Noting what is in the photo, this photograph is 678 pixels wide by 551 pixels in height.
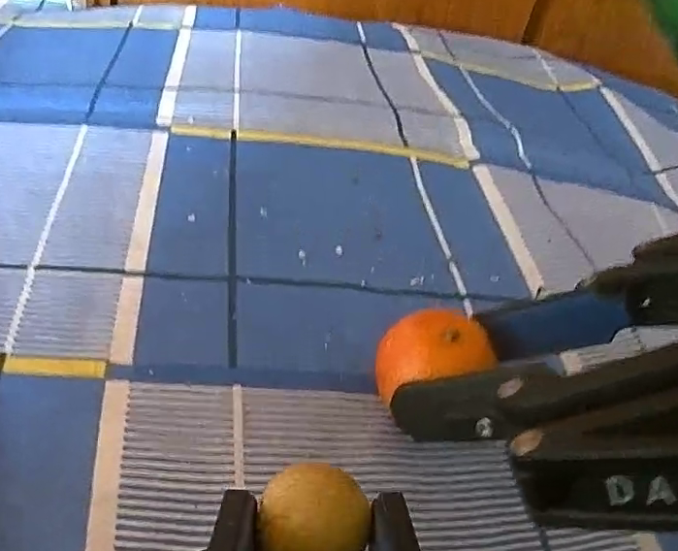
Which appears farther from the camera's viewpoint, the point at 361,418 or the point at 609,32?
the point at 609,32

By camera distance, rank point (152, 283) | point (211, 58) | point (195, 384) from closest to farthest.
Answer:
point (195, 384)
point (152, 283)
point (211, 58)

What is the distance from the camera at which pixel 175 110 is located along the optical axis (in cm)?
31.3

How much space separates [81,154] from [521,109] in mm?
305

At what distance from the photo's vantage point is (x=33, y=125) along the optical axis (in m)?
0.28

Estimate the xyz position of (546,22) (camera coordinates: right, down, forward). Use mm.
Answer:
(208, -259, 539)

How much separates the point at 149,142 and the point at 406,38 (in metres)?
0.27

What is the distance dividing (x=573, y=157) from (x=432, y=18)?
9.04 inches

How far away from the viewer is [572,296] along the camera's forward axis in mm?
175

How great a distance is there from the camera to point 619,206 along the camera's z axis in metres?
0.35

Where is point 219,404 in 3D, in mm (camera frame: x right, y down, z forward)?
(-38, 40, 182)

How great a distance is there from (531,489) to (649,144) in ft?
1.34

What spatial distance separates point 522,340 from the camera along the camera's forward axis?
18.9 cm

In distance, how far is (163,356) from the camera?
7.53 inches

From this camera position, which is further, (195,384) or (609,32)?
(609,32)

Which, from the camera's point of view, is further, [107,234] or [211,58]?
[211,58]

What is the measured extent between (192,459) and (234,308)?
0.07 meters

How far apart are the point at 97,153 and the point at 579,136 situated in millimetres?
330

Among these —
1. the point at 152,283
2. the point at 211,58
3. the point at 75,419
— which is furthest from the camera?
the point at 211,58

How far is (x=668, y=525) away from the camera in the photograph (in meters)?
0.09

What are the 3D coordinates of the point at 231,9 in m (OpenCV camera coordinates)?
(-0.084, -0.219, 0.446)

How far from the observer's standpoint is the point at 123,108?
305 mm

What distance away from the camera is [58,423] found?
0.16 metres
